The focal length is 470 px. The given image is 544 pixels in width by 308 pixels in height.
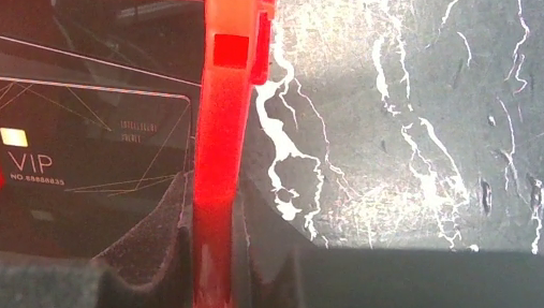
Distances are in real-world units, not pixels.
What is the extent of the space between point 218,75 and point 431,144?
0.497 feet

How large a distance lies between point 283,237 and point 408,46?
0.148m

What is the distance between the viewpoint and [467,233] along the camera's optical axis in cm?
22.4

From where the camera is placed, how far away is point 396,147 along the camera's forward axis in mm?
217

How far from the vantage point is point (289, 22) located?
20.8cm

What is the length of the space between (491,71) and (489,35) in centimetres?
1.6

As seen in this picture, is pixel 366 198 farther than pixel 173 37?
Yes

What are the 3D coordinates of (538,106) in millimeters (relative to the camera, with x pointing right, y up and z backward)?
(116, 21, -216)

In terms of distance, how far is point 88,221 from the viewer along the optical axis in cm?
18.2

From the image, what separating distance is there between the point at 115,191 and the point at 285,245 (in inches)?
4.31

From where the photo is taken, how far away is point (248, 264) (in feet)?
0.258

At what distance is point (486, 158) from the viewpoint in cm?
21.9

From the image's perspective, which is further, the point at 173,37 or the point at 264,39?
the point at 173,37

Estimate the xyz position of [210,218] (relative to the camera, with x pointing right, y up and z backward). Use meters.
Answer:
(-0.015, -0.015, -0.111)

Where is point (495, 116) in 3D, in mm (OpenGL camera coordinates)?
(98, 17, -216)

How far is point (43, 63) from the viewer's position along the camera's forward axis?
0.510ft

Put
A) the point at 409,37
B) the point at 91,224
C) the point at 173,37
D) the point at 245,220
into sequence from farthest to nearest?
1. the point at 409,37
2. the point at 91,224
3. the point at 173,37
4. the point at 245,220

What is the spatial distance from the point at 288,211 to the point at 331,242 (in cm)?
2.4

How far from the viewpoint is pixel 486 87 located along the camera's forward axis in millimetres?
214

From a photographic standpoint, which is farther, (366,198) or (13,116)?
(366,198)

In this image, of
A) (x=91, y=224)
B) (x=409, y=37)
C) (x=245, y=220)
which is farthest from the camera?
(x=409, y=37)

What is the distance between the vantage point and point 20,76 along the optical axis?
15.7 centimetres

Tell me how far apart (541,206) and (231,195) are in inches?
6.81
